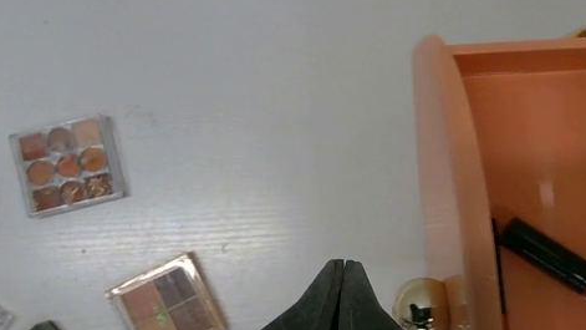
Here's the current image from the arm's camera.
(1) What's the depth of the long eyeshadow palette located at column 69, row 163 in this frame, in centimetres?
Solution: 37.2 centimetres
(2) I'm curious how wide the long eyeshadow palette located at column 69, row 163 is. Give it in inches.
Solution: 2.9 inches
